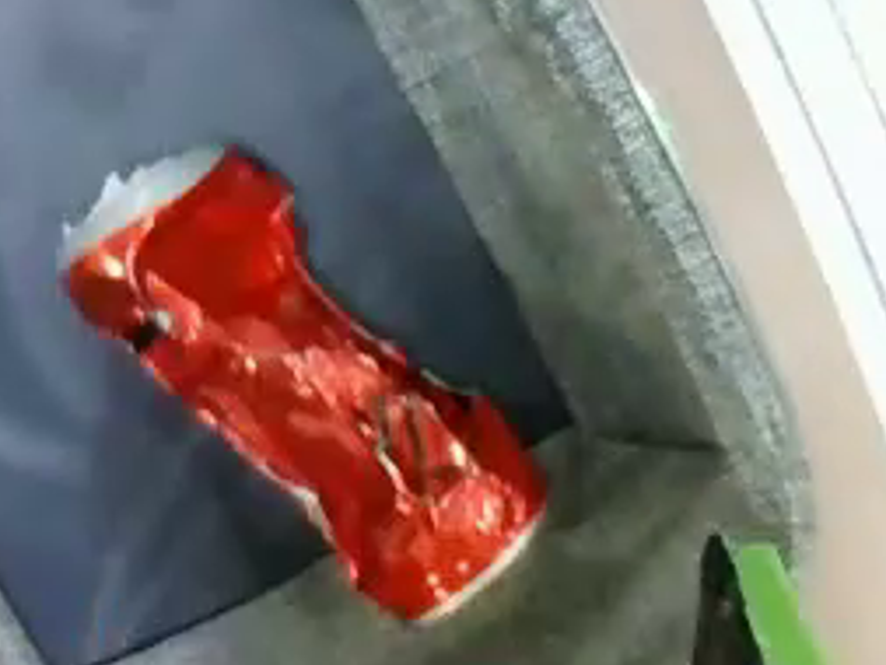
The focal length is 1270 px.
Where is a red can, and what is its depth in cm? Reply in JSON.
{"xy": [180, 264], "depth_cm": 28.6}
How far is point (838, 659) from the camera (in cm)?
34.1
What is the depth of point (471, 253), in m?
0.33
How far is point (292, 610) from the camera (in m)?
0.33
